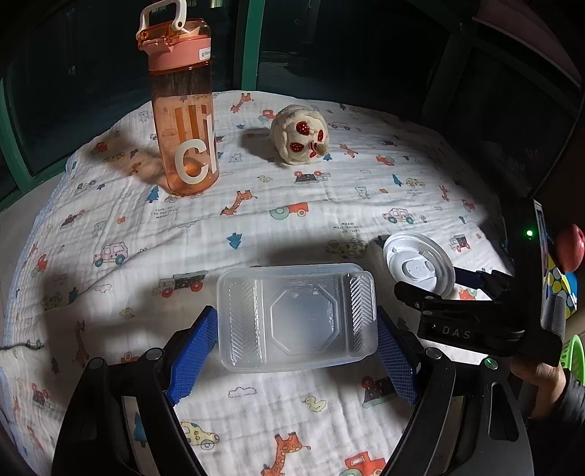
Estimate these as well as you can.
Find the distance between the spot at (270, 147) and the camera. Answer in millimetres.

Approx. 347 mm

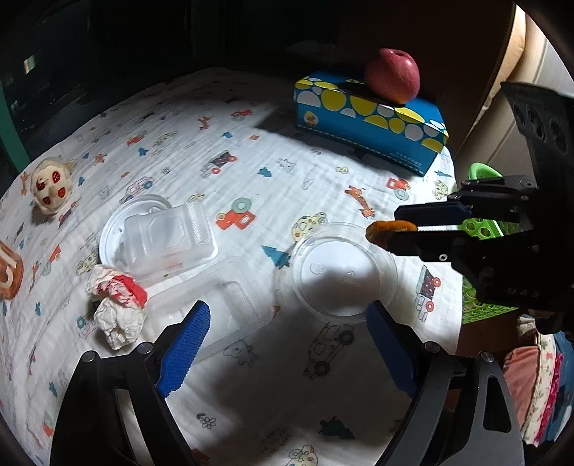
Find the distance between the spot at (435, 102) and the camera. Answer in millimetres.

Approx. 281 mm

